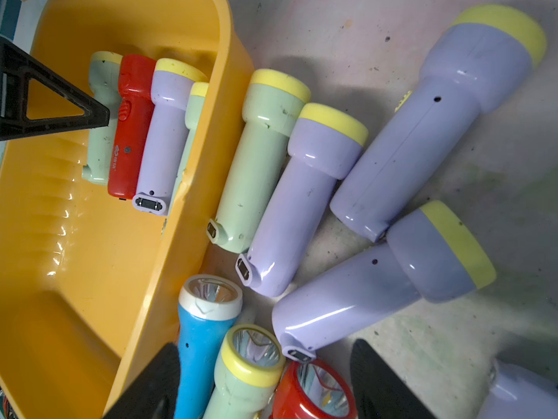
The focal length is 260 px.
Moving the lilac flashlight at (330, 136) and the red flashlight at (137, 65) only sideways so that one eclipses the other as seen from the camera, which gets eclipsed, the lilac flashlight at (330, 136) or the red flashlight at (137, 65)?
the red flashlight
Of the gripper's right or left sides in the wrist camera view, which one lacks the red flashlight at (137, 65)?
right
If I add a logo on one half, which half makes it overlap the red flashlight at (137, 65), left or right?
left
